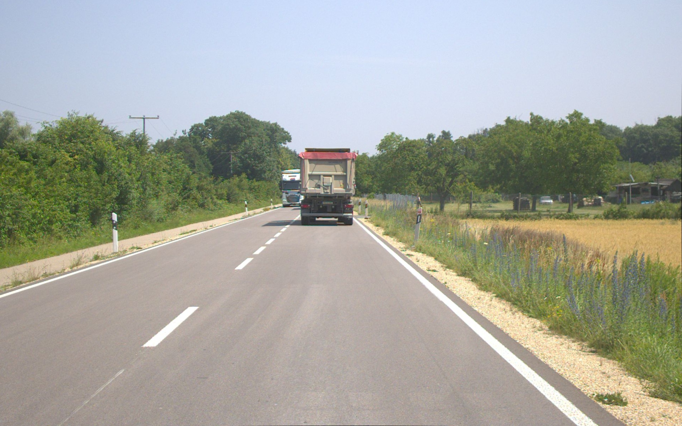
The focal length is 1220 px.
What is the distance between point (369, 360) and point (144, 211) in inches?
1978

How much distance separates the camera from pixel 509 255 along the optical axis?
23.0m

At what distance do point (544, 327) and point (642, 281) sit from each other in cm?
143

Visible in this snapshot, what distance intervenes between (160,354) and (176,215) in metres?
59.5

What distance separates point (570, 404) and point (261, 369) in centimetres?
296

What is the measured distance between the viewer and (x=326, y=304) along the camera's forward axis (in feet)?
54.4

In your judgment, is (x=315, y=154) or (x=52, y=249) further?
(x=315, y=154)

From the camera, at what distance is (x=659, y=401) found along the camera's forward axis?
9.53 meters

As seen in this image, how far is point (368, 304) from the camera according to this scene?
1664 cm

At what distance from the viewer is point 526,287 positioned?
57.6 ft

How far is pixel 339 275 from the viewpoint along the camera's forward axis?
2213 cm

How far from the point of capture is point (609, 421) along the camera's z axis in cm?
824

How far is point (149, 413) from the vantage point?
27.3ft

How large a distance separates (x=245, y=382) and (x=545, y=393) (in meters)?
2.36

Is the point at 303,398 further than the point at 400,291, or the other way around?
the point at 400,291

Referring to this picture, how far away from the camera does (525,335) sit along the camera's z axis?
13617 millimetres

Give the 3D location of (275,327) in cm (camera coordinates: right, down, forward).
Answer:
(-72, 134, 1376)

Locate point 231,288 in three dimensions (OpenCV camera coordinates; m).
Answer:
(-1.68, 1.25, 19.06)

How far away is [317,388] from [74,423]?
223 cm

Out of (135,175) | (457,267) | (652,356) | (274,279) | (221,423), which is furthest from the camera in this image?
(135,175)

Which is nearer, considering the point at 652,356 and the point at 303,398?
the point at 303,398

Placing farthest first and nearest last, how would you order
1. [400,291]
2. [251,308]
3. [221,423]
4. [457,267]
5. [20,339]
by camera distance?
[457,267], [400,291], [251,308], [20,339], [221,423]

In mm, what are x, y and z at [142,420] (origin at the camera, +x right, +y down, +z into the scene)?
(-1307, 1407, 8115)
